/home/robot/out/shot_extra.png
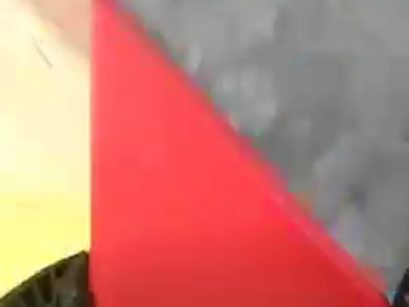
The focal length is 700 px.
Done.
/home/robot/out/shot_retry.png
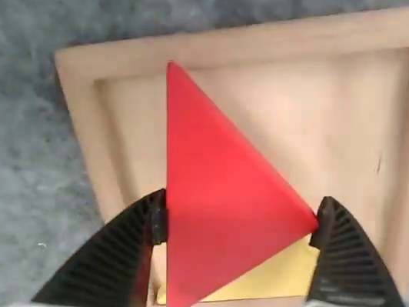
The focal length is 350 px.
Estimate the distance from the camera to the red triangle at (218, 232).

Around 11.8cm.

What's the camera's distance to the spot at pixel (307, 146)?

Around 12.6cm.

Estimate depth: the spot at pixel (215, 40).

Around 10.5cm.

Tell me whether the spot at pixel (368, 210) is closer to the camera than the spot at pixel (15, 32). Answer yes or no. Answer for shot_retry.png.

No.

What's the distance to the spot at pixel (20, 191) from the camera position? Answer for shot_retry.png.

Around 13.8cm.

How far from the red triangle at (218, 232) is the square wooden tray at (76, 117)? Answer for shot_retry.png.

Around 6.2cm.

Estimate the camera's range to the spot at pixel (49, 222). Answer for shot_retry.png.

Around 14.5cm.

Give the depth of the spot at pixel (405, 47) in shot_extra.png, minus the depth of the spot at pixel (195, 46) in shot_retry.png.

6.3cm.

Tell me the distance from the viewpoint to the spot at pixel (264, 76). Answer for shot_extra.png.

Around 16.7cm.

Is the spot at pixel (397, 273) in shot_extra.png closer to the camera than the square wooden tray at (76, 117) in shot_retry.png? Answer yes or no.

No.

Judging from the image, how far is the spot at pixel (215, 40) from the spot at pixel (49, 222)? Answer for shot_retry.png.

Around 10.0cm.

